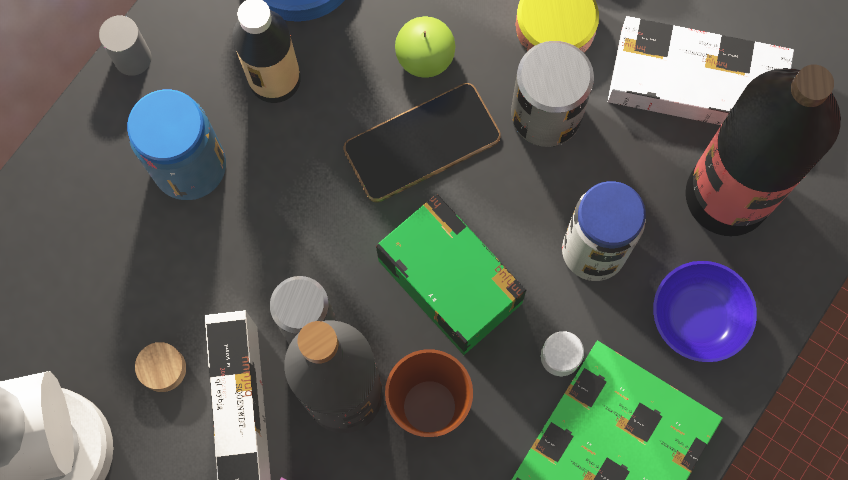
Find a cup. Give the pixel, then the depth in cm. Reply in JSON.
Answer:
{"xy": [429, 393], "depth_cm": 126.8}

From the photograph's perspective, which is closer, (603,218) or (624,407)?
(603,218)

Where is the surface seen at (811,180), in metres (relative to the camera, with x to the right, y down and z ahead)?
(0.398, -0.061, 1.324)

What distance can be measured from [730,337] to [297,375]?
1.498 feet

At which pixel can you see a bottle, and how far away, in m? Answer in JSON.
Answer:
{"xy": [764, 149], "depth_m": 1.081}

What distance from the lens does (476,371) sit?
4.190 feet

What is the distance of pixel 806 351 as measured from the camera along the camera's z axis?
6.875 ft

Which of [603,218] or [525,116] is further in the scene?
[525,116]

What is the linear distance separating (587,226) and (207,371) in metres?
0.406

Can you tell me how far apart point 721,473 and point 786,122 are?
37.7 cm

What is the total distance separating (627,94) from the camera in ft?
4.315

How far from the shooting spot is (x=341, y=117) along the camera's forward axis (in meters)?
1.346

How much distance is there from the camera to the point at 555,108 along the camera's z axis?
1.231 metres

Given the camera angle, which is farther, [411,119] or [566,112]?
[411,119]

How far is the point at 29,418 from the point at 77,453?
6.49 inches

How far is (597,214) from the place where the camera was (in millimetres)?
1170

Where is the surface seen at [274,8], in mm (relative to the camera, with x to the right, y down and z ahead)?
(-156, -242, 1347)

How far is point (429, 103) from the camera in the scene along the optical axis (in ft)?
4.396

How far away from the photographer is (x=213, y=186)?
1.313 meters
